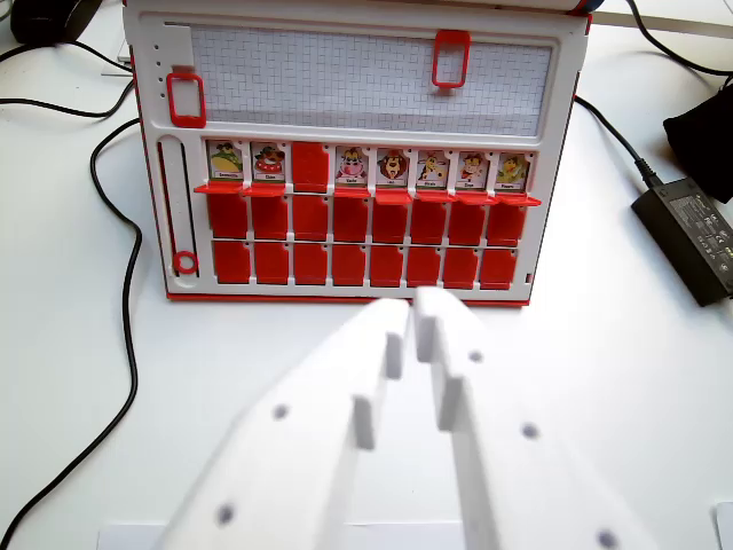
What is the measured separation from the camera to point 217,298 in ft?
1.105

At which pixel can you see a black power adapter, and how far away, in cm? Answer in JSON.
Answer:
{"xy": [687, 235], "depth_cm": 37.1}

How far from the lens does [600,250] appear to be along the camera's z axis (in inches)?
15.39

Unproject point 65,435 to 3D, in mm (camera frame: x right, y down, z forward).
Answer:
(-221, 129, 289)

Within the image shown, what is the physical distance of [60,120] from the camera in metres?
0.411

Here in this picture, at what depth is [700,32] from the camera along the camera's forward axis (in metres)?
0.551

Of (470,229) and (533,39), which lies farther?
(470,229)

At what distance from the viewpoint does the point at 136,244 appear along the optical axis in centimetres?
33.2

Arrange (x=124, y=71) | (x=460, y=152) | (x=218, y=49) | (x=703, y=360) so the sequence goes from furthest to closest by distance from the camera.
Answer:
1. (x=124, y=71)
2. (x=703, y=360)
3. (x=460, y=152)
4. (x=218, y=49)

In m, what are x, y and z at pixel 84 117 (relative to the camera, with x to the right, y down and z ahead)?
(-0.293, -0.148, 0.411)

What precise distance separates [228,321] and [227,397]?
0.061 m

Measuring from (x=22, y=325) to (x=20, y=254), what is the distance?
0.068m

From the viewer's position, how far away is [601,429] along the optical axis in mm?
317

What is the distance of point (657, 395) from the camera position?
332mm

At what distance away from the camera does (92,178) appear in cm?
38.3

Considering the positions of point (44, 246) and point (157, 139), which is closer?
point (157, 139)

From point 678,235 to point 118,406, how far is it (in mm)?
507

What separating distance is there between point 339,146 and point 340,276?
0.106 m
